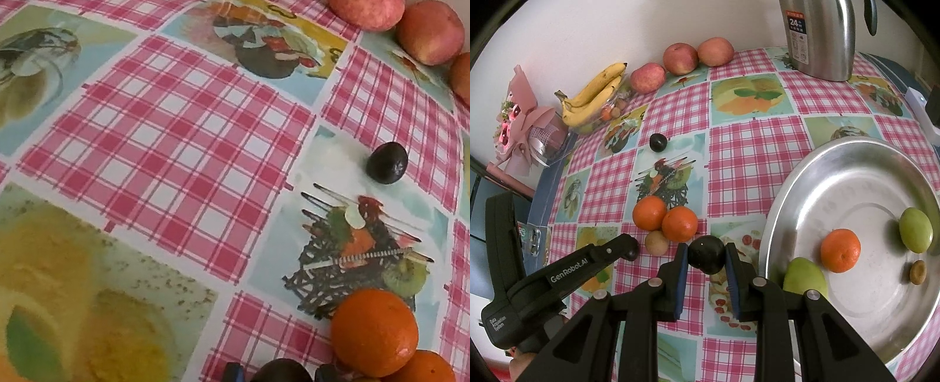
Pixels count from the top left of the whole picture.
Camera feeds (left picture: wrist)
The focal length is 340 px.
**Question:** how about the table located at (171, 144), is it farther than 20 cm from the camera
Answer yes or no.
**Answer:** no

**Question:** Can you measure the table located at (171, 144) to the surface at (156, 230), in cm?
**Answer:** approx. 4.7 cm

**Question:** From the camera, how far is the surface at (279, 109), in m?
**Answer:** approx. 0.202 m

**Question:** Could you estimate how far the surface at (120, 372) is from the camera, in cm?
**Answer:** approx. 11.1 cm

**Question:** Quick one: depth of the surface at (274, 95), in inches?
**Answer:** approx. 8.1 in

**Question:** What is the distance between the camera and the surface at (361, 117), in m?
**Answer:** approx. 0.223 m

